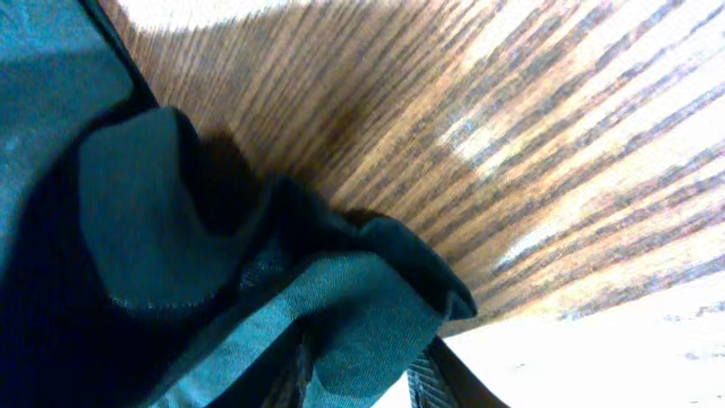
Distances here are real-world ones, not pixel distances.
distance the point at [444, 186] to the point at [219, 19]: 6.1 cm.
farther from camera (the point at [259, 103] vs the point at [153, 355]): The point at [153, 355].
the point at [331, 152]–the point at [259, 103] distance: 2.1 cm.
